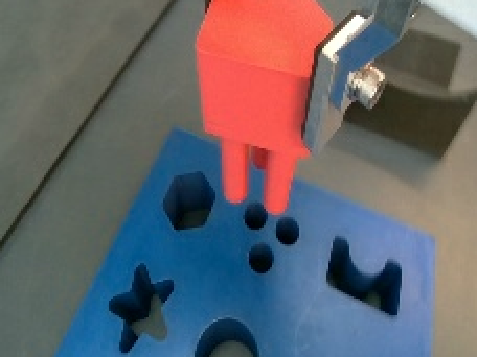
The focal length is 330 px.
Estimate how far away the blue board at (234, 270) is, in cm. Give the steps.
True size ≈ 24.2 cm
Endpoints: (101, 270), (434, 270)
Size in pixels = 434 - 101 = 333 px
Distance = focal length · true size / size in pixels = 330 · 24.2 / 333 = 24.0 cm
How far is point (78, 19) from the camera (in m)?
0.367
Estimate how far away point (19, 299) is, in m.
0.279
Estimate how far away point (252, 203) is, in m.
0.263
